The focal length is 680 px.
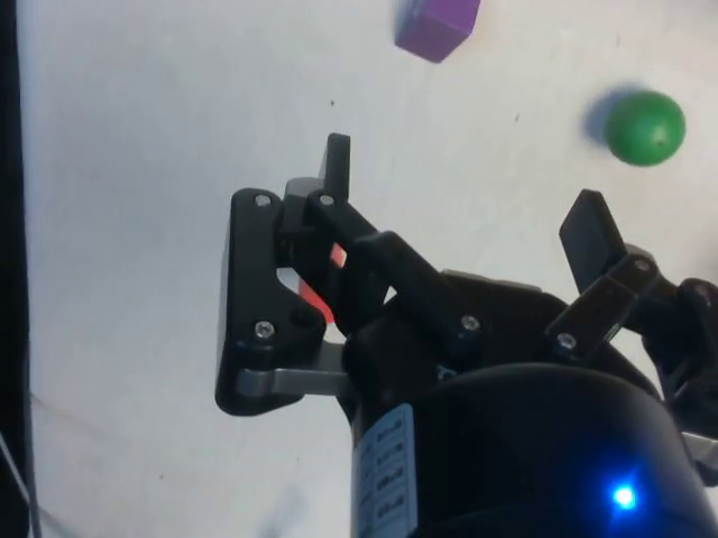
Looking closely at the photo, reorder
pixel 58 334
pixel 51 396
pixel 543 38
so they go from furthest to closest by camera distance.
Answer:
pixel 51 396 → pixel 58 334 → pixel 543 38

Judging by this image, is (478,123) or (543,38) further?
(478,123)

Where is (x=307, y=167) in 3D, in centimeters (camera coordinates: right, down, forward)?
(-3.4, -7.3, 43.8)

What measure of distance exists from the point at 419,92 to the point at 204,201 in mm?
158

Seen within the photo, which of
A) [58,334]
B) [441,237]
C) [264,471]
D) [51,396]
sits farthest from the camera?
[264,471]

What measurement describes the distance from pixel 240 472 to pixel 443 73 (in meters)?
0.42

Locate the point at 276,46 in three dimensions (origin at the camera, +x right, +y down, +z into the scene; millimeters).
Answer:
(-48, -133, 390)

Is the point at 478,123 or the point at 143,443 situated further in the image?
the point at 143,443

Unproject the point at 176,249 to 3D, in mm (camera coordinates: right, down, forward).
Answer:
(-129, -22, 478)

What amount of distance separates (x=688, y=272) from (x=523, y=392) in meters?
0.43

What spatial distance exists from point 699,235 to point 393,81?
241 mm

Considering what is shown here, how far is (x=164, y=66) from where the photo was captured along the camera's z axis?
0.40 meters

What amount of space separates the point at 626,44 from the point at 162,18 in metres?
0.26

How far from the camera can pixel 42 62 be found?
39.6 centimetres

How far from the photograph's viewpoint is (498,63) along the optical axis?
39.6cm

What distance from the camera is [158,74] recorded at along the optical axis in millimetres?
400

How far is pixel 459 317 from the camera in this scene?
0.461ft

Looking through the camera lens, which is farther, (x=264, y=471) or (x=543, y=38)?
(x=264, y=471)

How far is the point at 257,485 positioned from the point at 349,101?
15.71 inches

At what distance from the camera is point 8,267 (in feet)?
1.60

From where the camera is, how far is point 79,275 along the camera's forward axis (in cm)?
49.2

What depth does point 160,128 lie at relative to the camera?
1.380 feet

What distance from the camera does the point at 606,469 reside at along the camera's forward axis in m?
0.11
